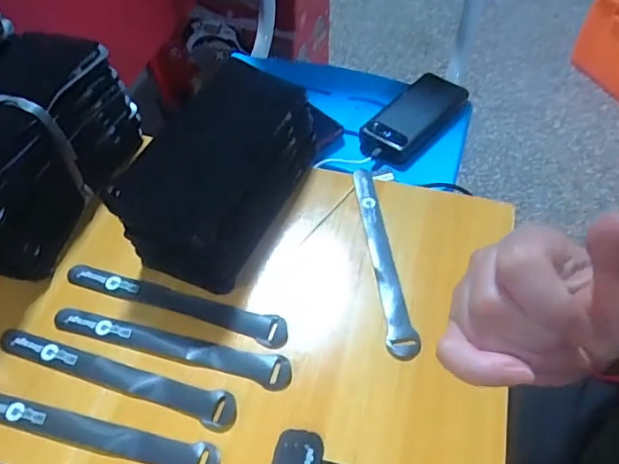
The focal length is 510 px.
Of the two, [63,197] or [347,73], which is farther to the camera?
[347,73]

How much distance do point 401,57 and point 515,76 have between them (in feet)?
1.495

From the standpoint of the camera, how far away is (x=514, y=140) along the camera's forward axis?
59.72 inches

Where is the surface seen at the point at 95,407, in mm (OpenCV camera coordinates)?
(-162, 134, 388)

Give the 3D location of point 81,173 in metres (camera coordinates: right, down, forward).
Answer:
(-0.218, -0.056, 0.492)

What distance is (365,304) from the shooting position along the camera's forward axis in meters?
0.432

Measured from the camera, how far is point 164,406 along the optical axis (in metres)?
0.385

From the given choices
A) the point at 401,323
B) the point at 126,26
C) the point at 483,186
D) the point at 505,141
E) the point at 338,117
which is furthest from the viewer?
the point at 505,141

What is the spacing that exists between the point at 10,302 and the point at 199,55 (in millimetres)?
1056

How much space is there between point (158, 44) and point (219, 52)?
197mm

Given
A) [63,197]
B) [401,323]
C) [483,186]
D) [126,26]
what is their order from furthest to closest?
[483,186]
[126,26]
[63,197]
[401,323]

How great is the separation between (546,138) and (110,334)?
1521 millimetres

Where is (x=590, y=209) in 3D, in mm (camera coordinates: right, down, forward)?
(754, -59, 1345)

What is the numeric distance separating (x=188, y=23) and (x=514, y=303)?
4.247 feet

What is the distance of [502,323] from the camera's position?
20.1cm

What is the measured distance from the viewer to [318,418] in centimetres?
36.9

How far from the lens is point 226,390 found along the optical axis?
387 mm

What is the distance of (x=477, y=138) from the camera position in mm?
1474

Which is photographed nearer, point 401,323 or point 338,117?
point 401,323

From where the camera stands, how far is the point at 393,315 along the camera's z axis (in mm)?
422

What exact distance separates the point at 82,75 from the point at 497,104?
5.037 ft

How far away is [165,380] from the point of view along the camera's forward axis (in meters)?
0.397

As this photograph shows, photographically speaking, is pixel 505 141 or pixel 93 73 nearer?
pixel 93 73
